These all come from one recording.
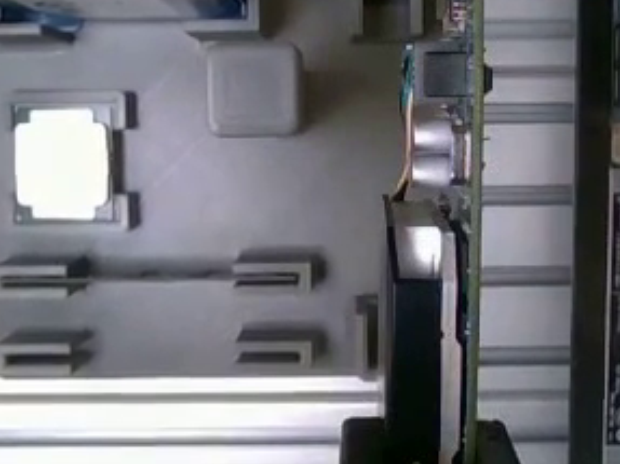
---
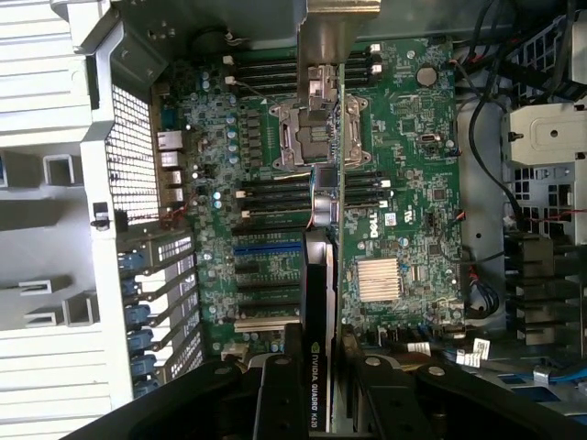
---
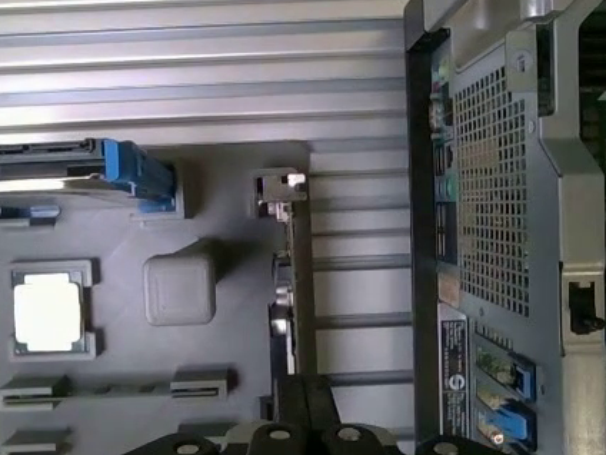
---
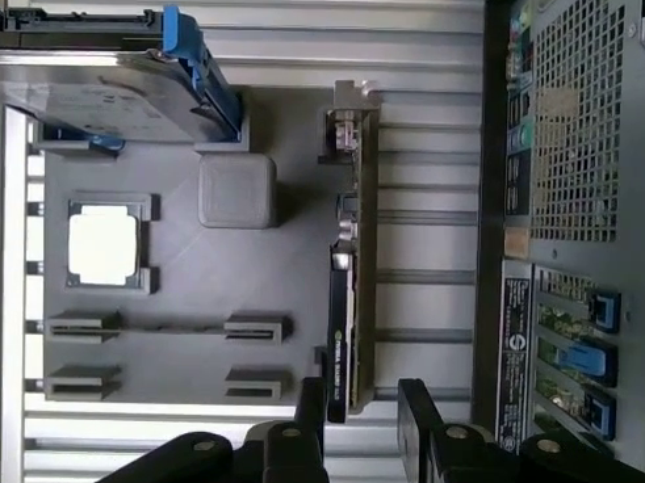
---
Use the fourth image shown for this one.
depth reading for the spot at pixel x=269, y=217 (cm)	20.1
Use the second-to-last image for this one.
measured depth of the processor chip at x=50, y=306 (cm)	35.0
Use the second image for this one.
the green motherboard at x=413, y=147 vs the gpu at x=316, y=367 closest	gpu
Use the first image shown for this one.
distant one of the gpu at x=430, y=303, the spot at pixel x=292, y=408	spot at pixel x=292, y=408
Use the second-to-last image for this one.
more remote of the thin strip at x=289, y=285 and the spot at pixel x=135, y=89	spot at pixel x=135, y=89
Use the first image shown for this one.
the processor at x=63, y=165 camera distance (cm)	39.3
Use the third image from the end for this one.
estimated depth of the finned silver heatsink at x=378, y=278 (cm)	38.4
